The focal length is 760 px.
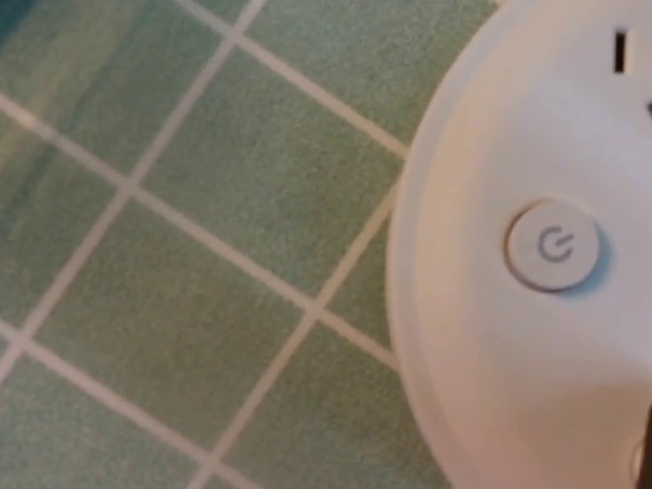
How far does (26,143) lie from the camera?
0.553 ft

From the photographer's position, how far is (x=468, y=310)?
5.29 inches

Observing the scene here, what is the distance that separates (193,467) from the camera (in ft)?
0.540

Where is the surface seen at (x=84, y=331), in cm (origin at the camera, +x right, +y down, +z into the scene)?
(-5.0, 1.8, 16.7)

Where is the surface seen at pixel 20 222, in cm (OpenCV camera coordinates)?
(-6.3, -0.5, 16.8)

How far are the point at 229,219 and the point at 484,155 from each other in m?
0.058

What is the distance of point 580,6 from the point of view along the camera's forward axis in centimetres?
13.7

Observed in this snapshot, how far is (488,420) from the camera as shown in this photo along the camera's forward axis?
133 mm

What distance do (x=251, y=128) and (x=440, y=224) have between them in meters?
0.050

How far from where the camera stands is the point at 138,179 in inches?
6.55

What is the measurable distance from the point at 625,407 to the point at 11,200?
13.0 centimetres

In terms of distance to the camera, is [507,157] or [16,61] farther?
[16,61]

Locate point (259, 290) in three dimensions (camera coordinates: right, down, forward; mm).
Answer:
(-14, 10, 164)

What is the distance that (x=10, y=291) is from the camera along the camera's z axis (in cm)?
16.8

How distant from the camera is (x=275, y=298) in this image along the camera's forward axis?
0.537ft

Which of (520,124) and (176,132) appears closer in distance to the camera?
(520,124)

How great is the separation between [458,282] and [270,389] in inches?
2.03

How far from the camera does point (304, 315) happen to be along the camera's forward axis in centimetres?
16.3

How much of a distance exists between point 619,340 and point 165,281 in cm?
9.3

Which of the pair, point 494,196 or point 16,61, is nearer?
point 494,196
